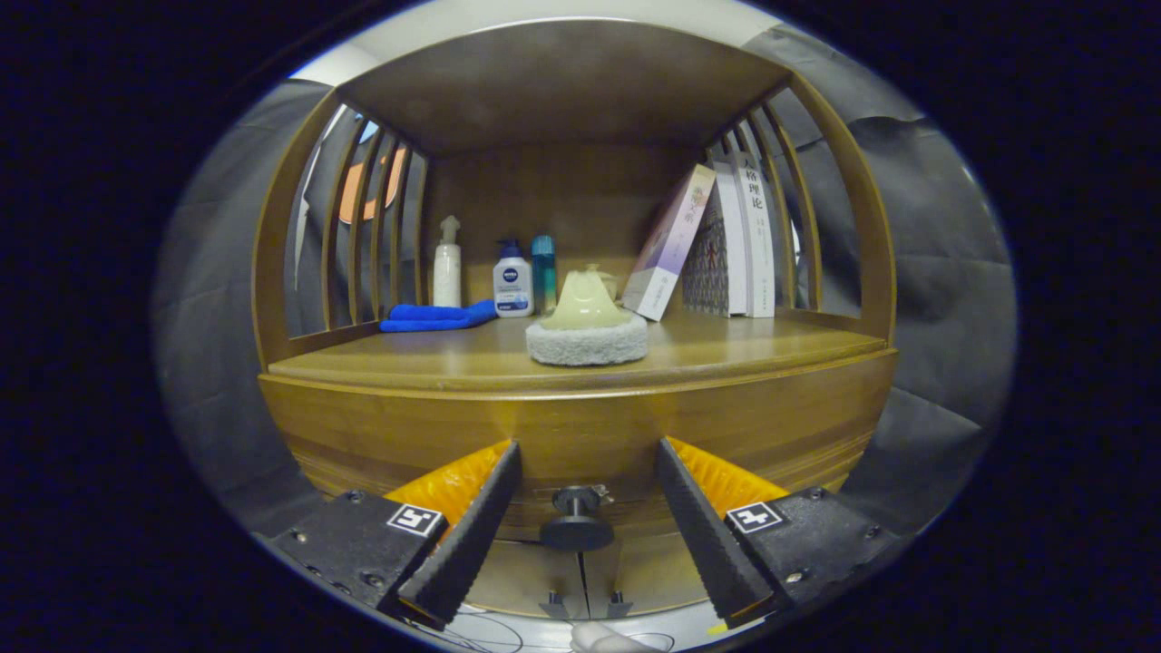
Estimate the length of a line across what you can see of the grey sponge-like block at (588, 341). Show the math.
True span ≈ 6.7 cm
Edge pixels: (527, 346), (646, 337)
Apparent span = √((646 − 527)² + (346 − 337)²) = 119 px
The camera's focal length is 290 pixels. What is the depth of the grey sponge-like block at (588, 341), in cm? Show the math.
Distance = focal length × true span / apparent span = 290 × 6.7 / 119 = 16.3 cm
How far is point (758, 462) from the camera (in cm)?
14.4
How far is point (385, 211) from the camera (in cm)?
30.9
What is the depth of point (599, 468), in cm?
13.9
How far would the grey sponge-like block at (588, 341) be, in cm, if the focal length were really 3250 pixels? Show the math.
Distance = focal length × true span / apparent span = 3250 × 6.7 / 119 = 183.0 cm
